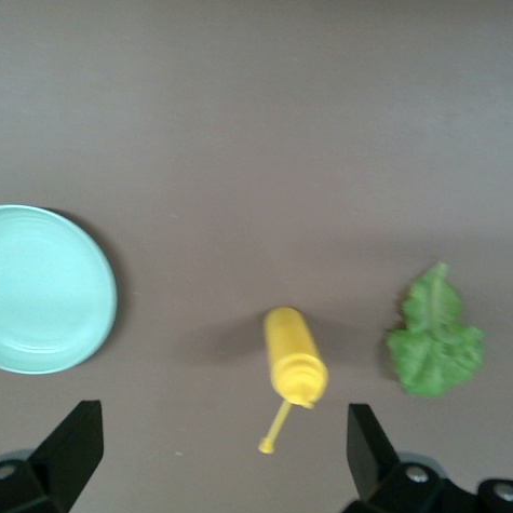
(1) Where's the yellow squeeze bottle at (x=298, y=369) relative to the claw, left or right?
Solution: Right.
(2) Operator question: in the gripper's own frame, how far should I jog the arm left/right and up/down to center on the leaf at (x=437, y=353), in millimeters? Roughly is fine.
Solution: 238 mm to the right and 95 mm down.
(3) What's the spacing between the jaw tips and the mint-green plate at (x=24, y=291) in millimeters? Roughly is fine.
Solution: 414 mm.
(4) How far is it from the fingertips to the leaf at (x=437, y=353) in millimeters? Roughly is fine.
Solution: 425 mm.
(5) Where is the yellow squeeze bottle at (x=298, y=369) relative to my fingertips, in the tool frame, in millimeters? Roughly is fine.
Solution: 50 mm to the right, 59 mm down and 196 mm forward.
